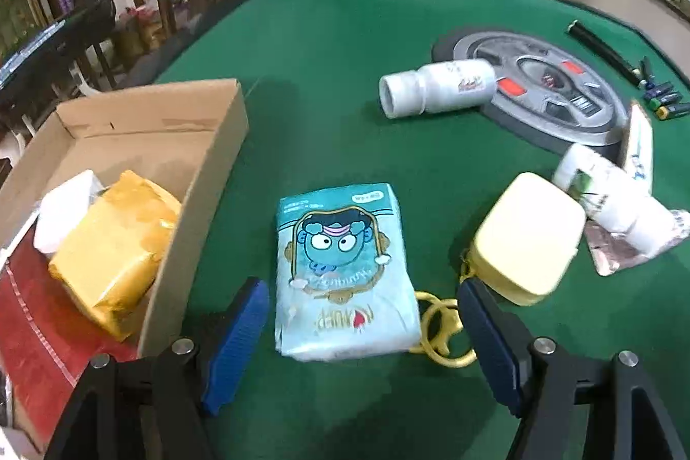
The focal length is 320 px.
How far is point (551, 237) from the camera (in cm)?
12.9
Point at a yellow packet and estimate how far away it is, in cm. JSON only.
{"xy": [115, 248], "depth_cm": 10.8}
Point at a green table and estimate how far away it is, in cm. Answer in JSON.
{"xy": [365, 33], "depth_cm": 29.5}
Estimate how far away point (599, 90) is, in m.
0.249
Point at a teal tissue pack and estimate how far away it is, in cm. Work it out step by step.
Pixel: (345, 263)
Edges: (275, 280), (407, 266)
Size in pixels = √((407 - 275)² + (280 - 266)²) = 133 px
Actual size ≈ 5.3 cm
Distance from the camera = focal length · actual size / size in pixels = 320 · 5.3 / 133 = 12.8 cm
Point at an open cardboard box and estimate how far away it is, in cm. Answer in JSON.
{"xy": [212, 181], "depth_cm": 14.2}
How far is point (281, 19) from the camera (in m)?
0.332
